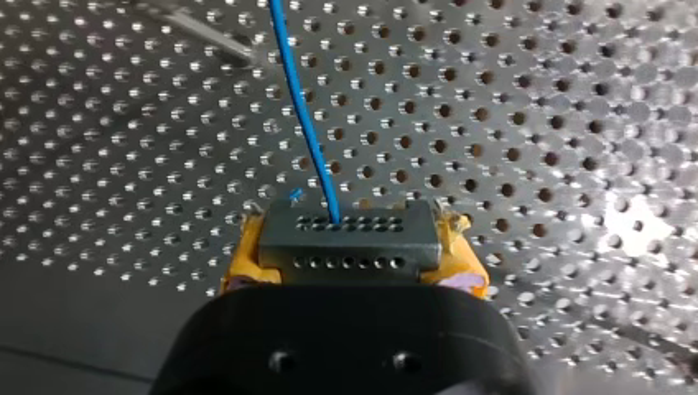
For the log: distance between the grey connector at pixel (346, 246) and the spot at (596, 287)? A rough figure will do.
About 9 in.

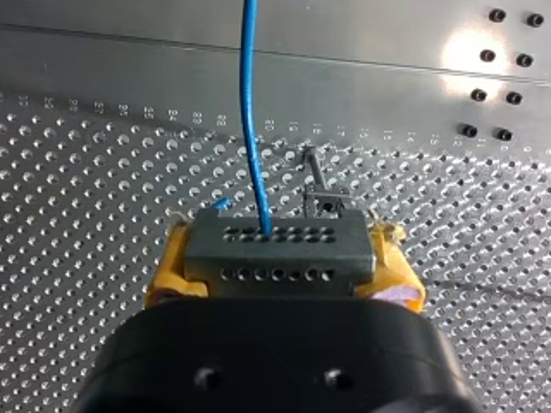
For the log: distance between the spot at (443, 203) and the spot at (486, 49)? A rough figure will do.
About 5 in.

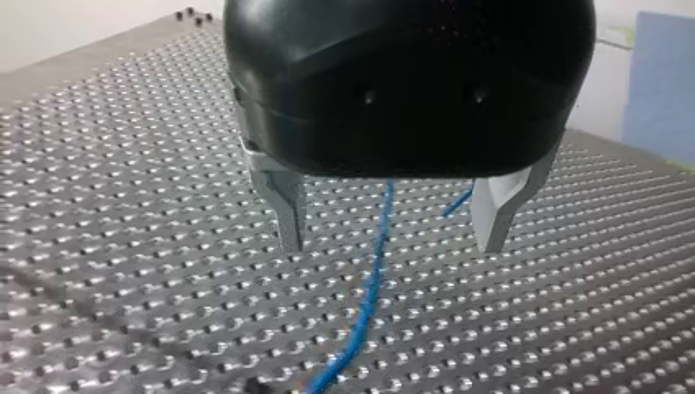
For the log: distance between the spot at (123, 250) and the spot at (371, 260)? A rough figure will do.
About 7 in.

